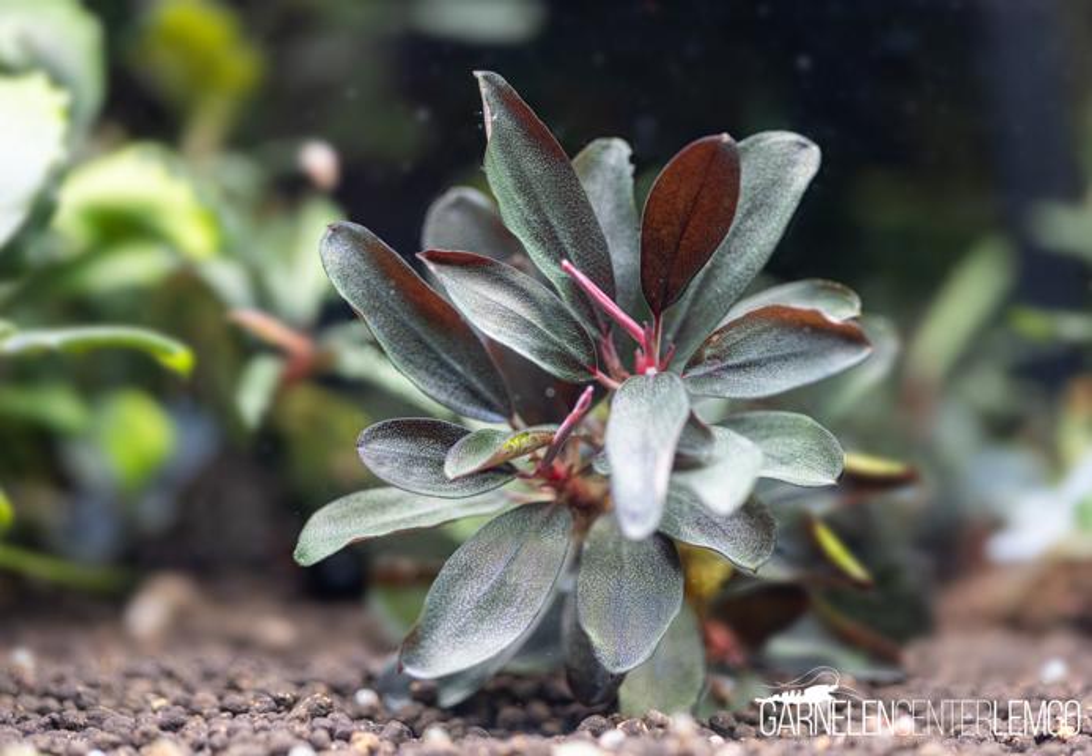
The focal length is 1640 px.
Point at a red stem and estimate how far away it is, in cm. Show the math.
Position in the image: (605, 303)
Opposite edges: (562, 260), (647, 345)
Span in the image = √((647 - 562)² + (345 - 260)²) = 120 px
Real span ≈ 1.5 cm
Distance = focal length × real span / span in the image = 1640 × 1.5 / 120 = 20.5 cm
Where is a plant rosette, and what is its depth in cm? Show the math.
Position in the image: (608, 375)
Opposite edges: (447, 701), (702, 139)
Span in the image = √((702 - 447)² + (701 - 139)²) = 617 px
Real span ≈ 7.9 cm
Distance = focal length × real span / span in the image = 1640 × 7.9 / 617 = 21.0 cm
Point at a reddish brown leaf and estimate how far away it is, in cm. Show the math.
Position in the image: (686, 216)
Opposite edges: (650, 306), (721, 134)
Span in the image = √((721 - 650)² + (306 - 134)²) = 186 px
Real span ≈ 2.3 cm
Distance = focal length × real span / span in the image = 1640 × 2.3 / 186 = 20.3 cm
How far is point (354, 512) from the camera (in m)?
0.213
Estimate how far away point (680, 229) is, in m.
0.206
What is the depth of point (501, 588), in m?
0.206
